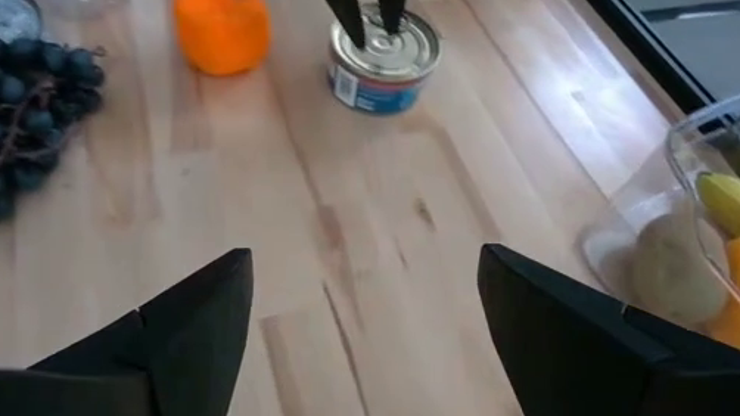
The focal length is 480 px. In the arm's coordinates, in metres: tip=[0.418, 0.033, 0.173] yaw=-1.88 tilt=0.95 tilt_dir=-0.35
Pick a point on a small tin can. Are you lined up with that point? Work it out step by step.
Small tin can: at (381, 62)
Where the gripper would land if lowered vertically: (329, 410)
Gap right in the picture ≈ 0.034 m
Gap up in the picture ≈ 0.228 m
Picture right, in the arm's axes = (cos(yaw), sin(yaw)) = (cos(-1.88), sin(-1.88)) = (-0.304, -0.953)
Picture up, in the arm's axes = (-sin(yaw), cos(yaw)) = (0.953, -0.304)
Move = gap right × picture right + gap up × picture up = 0.034 × (-0.304, -0.953) + 0.228 × (0.953, -0.304) = (0.207, -0.102) m
New position = tip + move = (0.418, 0.033) + (0.207, -0.102) = (0.625, -0.069) m
Distance to move = √(0.207² + (-0.102)²) = 0.231 m
Lined up (within 0.02 m)? 0.231 ≥ 0.02, so no
